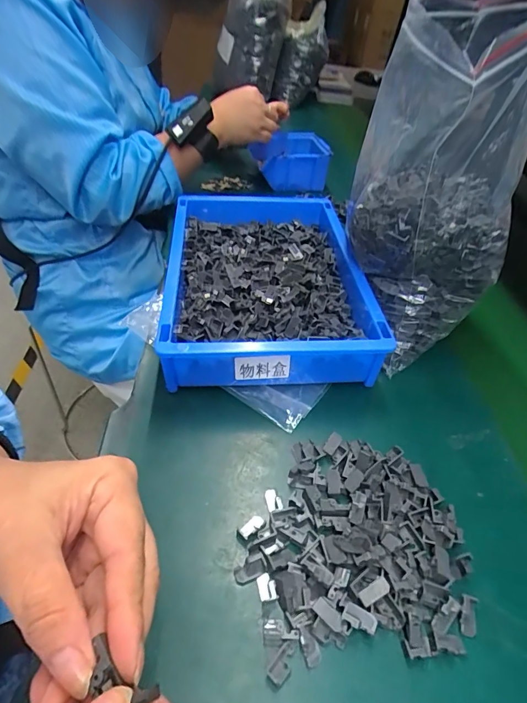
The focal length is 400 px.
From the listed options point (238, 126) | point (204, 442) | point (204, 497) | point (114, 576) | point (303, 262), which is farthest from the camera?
point (238, 126)

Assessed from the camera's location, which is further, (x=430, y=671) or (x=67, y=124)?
(x=67, y=124)

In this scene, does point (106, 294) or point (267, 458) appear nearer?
point (267, 458)

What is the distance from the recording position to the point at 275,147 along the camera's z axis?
0.786 m

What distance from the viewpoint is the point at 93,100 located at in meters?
0.563

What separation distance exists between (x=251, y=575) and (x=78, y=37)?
26.35 inches

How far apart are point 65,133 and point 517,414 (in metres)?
0.640

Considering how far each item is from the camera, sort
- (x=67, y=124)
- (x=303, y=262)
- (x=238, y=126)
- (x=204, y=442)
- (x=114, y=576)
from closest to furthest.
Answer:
(x=114, y=576) < (x=204, y=442) < (x=303, y=262) < (x=67, y=124) < (x=238, y=126)

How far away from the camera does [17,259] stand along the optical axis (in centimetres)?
68.1

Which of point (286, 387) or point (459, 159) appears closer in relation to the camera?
point (459, 159)

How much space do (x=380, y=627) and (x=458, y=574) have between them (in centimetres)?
6.9

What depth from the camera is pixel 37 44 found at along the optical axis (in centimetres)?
50.7

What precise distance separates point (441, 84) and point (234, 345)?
25.2 cm

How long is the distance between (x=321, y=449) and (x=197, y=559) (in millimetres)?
129

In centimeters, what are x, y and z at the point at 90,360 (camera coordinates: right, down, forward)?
(-31.5, 1.6, 73.8)

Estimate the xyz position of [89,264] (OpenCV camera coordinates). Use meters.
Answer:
(-0.297, -0.149, 0.688)

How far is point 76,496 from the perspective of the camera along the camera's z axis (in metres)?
0.170

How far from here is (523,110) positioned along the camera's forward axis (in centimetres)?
30.3

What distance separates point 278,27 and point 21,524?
4.834 ft

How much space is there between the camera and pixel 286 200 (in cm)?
57.1

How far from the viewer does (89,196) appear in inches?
22.95

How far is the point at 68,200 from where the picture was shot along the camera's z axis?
0.594 meters

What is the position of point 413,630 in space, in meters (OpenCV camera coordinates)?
(0.094, 0.174, 0.252)
